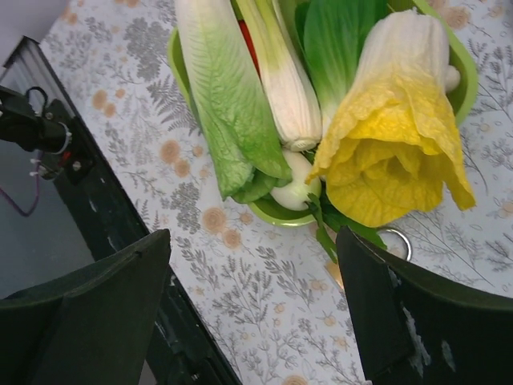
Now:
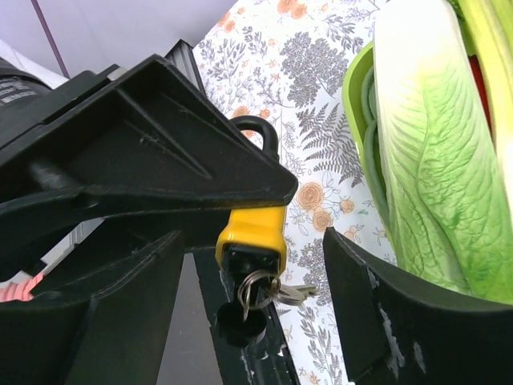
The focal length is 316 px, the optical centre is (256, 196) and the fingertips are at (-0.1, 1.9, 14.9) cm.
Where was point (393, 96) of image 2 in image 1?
[189, 49]
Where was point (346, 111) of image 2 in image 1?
[174, 74]
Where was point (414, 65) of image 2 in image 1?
[199, 26]
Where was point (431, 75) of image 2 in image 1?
[209, 32]
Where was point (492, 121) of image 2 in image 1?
[257, 62]
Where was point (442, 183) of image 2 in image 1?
[224, 100]
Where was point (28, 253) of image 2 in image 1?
out of view
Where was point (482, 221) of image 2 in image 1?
[250, 118]
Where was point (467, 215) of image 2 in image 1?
[241, 116]
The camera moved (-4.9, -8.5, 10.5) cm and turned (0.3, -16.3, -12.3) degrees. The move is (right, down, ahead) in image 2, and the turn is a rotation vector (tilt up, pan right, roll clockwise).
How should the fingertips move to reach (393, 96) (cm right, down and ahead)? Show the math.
Match in image 1: (189, 49)
Lens distortion: small
Corrected for the turn = (189, 49) rotated by (-0.3, 16.3, 12.3) degrees = (312, 51)
Disparity in x = 312 − 393 = -81 px
Pixels from centre = 312 − 256 = 56 px
Depth = (focal length × move right − pixels from centre × move ahead) / disparity = (316 × (-4.9) − 56 × 10.5) / (-81) = (-1548.4 − 588) / (-81) = -2136.4 / (-81) = 26.4 cm
Right of the camera ≈ 11.6 cm
Down from the camera ≈ -8.4 cm
Offset = (right, down, depth) − fingertips = (11.6, -8.4, 26.4) − (-0.1, 1.9, 14.9) = (11.7, -10.3, 11.5) cm
Is that point where the fingertips would close? no
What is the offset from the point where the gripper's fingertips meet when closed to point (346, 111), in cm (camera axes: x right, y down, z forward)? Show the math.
Match in image 1: (174, 74)
Lens distortion: small
Corrected for the turn = (174, 74) rotated by (-0.3, 16.3, 12.3) degrees = (292, 74)
Disparity in x = 292 − 346 = -54 px
Pixels from centre = 292 − 256 = 36 px
Depth = (focal length × move right − pixels from centre × move ahead) / disparity = (316 × (-4.9) − 36 × 10.5) / (-54) = (-1548.4 − 378) / (-54) = -1926.4 / (-54) = 35.7 cm
Right of the camera = (x − centre x) × depth / focal length = (346 − 256) × 35.7 / 316 = 10.2 cm
Down from the camera = (y − centre y) × depth / focal length = (111 − 196) × 35.7 / 316 = -9.6 cm
Offset = (right, down, depth) − fingertips = (10.2, -9.6, 35.7) − (-0.1, 1.9, 14.9) = (10.3, -11.5, 20.8) cm
Is that point where the fingertips would close? no
